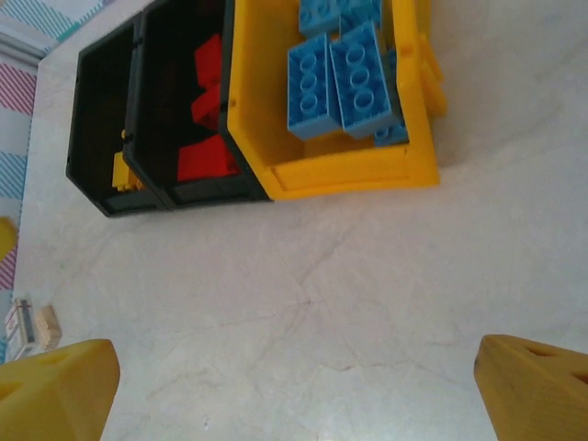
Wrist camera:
(1) After a horizontal flip of the picture, which one should I tell a viewer is the leftmost, the red lego at 209,54 or the small blue brick at 362,78?
Solution: The small blue brick
(2) Starting at the red lego at 209,54 in the picture, which horizontal direction leads toward the large blue brick at 319,16, right or left?
Solution: Right
